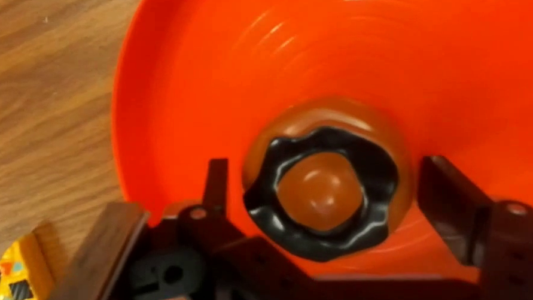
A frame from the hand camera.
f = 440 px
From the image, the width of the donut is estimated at 0.060 meters.
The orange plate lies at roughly 0.186 meters from the camera.
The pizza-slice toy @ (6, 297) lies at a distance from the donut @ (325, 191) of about 0.165 meters.
